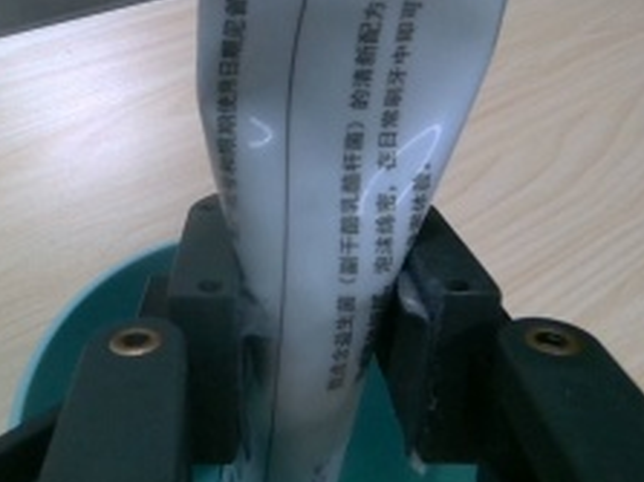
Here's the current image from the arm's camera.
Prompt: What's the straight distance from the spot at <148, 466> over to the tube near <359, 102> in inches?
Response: 1.8

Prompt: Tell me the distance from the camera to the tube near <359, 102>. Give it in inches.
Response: 2.9

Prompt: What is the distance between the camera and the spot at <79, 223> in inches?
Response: 10.3

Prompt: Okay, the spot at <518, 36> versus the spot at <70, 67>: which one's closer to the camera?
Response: spot at <70, 67>

